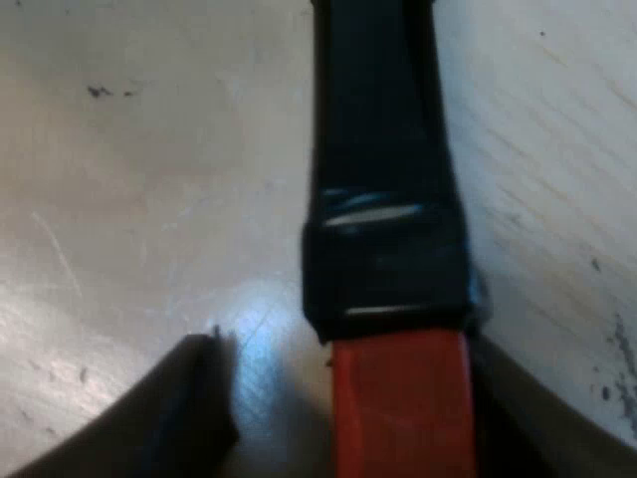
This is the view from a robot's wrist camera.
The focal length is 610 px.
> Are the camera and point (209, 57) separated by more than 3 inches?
Yes
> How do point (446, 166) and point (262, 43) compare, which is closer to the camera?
Point (446, 166)
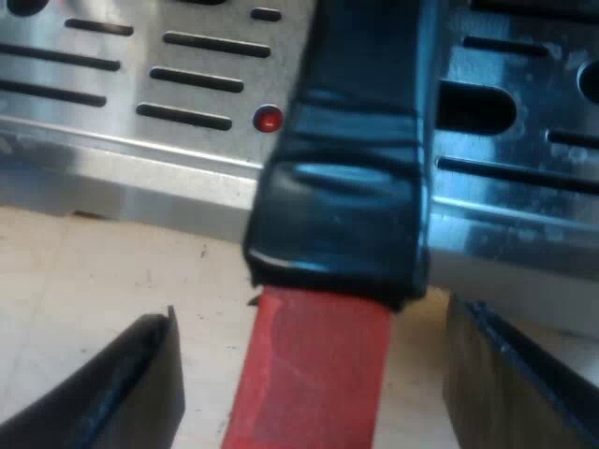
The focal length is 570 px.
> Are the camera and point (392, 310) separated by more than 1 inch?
Yes
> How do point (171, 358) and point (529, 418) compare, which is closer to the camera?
Point (529, 418)
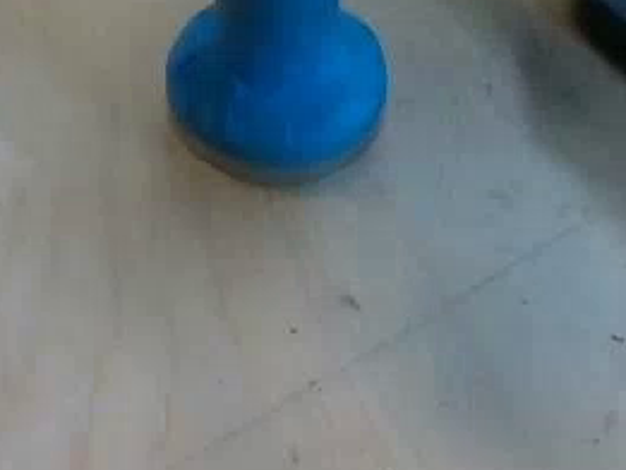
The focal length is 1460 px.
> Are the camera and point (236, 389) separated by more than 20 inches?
No
